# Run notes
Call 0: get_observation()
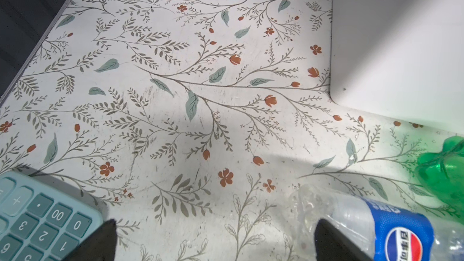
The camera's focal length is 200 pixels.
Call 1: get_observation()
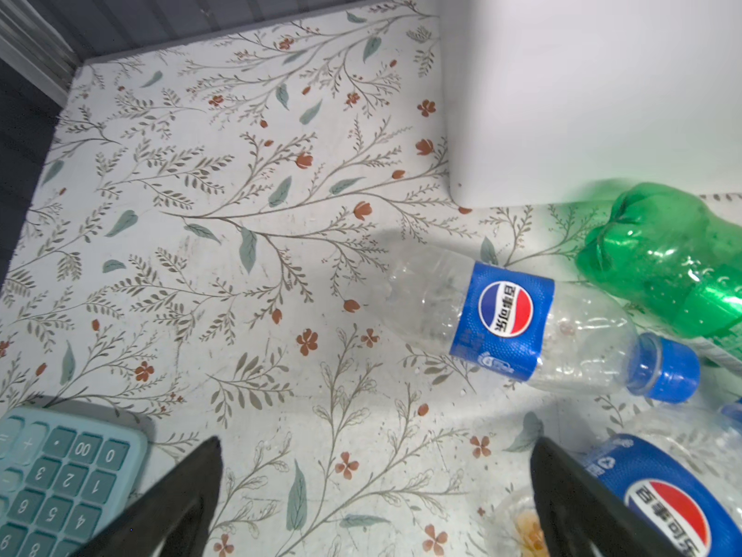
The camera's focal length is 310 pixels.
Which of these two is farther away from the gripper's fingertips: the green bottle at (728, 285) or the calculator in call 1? The calculator
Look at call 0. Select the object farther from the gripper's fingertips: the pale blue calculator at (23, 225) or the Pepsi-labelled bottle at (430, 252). The pale blue calculator
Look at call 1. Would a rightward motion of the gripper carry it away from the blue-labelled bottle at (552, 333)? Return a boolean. False
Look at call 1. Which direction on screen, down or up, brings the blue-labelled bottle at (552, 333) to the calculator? Down
